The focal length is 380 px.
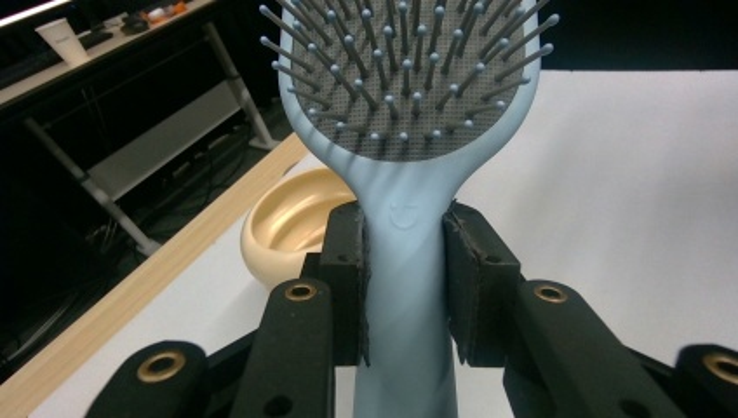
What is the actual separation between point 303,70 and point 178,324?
31.8cm

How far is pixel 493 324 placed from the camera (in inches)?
2.82

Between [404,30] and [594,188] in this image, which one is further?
[594,188]

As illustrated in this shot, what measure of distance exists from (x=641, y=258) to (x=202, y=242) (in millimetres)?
428

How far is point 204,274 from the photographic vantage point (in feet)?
1.23

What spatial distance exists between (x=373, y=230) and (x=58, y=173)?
5.373 ft

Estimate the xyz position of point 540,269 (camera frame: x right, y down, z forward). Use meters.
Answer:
(0.128, 0.045, 0.281)

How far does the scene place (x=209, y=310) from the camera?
0.34m

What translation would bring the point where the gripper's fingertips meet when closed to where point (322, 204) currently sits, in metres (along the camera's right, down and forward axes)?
(-0.044, -0.011, 0.173)

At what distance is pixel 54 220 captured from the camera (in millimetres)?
1122

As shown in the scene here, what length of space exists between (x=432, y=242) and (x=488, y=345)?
0.081ft

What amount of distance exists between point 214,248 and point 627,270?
37.1 cm

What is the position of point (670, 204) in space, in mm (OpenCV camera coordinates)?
(234, -3, 290)

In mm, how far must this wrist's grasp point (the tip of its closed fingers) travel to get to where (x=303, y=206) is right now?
182

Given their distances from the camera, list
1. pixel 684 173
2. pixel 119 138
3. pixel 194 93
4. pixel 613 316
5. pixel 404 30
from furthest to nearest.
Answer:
pixel 194 93
pixel 119 138
pixel 684 173
pixel 613 316
pixel 404 30

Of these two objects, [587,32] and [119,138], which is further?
[119,138]

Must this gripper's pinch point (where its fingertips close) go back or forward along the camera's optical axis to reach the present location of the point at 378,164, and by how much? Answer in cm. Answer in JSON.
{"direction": "back", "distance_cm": 2.6}

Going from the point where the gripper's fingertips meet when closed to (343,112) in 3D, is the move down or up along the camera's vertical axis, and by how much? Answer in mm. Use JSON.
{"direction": "up", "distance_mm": 30}

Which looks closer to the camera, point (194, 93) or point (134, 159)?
point (134, 159)

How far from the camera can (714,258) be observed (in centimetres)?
25.2

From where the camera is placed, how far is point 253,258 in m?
0.23

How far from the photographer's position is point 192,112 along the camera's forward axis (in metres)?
1.69

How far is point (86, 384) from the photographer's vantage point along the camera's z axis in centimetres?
31.3

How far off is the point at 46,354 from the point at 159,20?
109.9cm

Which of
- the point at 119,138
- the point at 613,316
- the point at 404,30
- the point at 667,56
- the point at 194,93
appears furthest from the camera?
the point at 194,93

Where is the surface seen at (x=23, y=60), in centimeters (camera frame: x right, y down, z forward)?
(-107.4, -46.3, 116.9)

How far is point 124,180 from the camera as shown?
1533mm
